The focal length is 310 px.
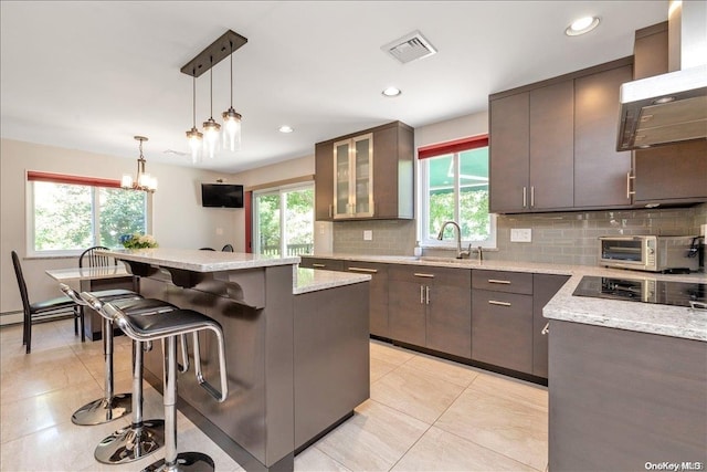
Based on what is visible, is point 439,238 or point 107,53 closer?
point 107,53

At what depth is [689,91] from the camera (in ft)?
3.61

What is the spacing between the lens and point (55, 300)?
335 centimetres

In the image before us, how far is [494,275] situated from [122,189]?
17.6 feet

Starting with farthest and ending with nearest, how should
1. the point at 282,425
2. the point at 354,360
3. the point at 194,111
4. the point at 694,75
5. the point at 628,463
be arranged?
the point at 194,111
the point at 354,360
the point at 282,425
the point at 694,75
the point at 628,463

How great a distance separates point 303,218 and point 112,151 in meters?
2.87

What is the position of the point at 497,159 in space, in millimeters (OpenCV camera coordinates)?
(1241, -656, 2709)

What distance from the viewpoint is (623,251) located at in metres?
2.12

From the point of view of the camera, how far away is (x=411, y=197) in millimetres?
3537

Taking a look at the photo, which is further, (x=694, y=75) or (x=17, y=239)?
(x=17, y=239)

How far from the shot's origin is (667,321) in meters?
0.84

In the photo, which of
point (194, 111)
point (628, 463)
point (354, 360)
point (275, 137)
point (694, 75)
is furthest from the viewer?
point (275, 137)

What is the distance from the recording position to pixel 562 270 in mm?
2229

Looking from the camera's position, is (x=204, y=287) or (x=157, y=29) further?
(x=157, y=29)

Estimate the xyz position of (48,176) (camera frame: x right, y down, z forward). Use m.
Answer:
(-4.05, -0.79, 4.18)

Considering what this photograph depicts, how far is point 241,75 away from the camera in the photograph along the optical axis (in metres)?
2.41

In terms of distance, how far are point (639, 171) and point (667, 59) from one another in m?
0.64

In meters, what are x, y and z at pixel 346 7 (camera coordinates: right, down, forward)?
(-0.04, -1.24, 1.71)

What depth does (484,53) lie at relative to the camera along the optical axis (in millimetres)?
2125

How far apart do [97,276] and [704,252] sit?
475 cm

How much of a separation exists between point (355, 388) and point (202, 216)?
16.1ft

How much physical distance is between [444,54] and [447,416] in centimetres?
235

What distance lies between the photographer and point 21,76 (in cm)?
240
